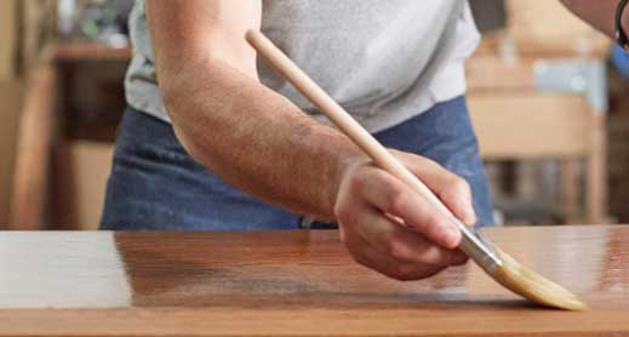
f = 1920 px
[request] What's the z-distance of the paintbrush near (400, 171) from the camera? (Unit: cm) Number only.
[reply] 140.9
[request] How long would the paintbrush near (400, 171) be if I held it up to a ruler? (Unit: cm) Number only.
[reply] 32.0
